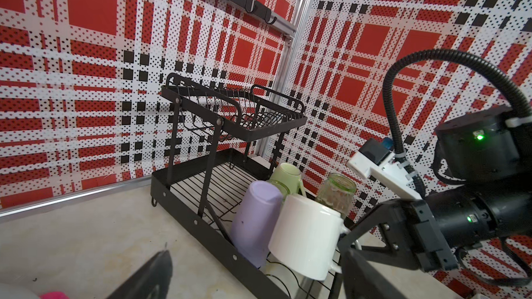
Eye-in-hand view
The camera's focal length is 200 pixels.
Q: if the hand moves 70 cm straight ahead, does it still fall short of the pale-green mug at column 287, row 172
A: no
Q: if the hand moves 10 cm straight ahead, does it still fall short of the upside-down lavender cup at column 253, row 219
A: yes
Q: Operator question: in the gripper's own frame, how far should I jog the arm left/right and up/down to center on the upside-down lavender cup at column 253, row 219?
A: 0.2 cm to the left; 14.7 cm down
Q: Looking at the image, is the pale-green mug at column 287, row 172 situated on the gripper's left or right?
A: right
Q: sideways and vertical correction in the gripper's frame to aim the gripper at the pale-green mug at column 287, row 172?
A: 7.9 cm to the right; 17.1 cm down
